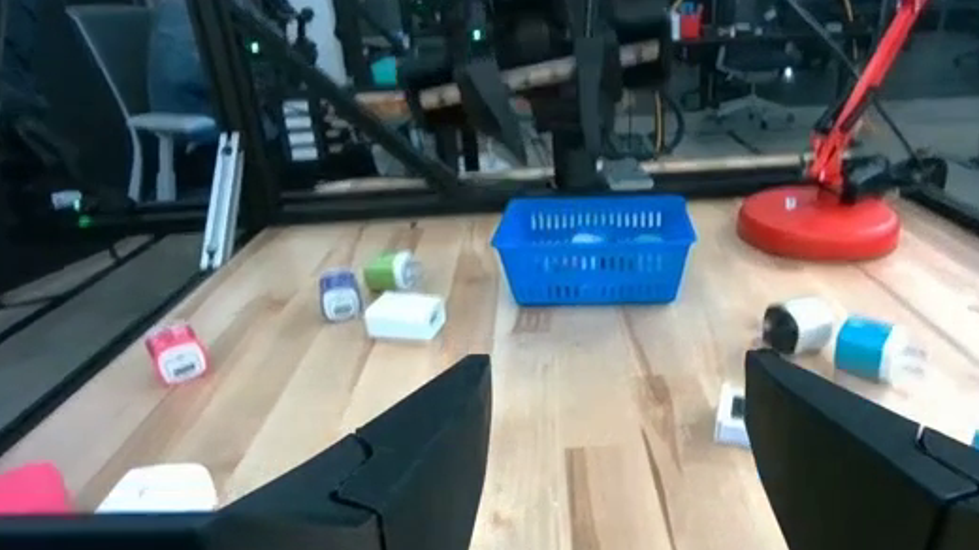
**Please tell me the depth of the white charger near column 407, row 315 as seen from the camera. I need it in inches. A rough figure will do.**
17 in

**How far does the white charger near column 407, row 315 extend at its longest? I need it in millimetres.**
57 mm

